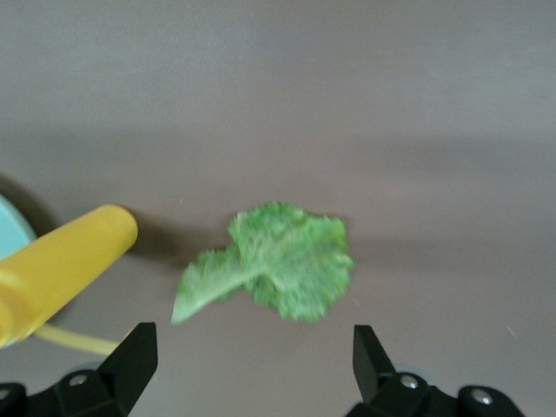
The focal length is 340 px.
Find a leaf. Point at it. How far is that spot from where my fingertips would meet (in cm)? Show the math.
Where the fingertips would meet: at (257, 332), depth ≈ 16.4 cm
Leaf: at (276, 265), depth ≈ 30.4 cm
Forward = object depth − fingertip depth = 30.4 − 16.4 = 14.0 cm
Right of the fingertips ≈ 0.8 cm
Down from the fingertips ≈ -1.0 cm
Straight-line distance = √(forward² + right² + down²) = √(14.0² + 0.8² + (-1.0)²) = 14.1 cm
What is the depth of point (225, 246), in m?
0.322
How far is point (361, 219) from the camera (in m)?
0.305
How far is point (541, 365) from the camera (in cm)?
34.1
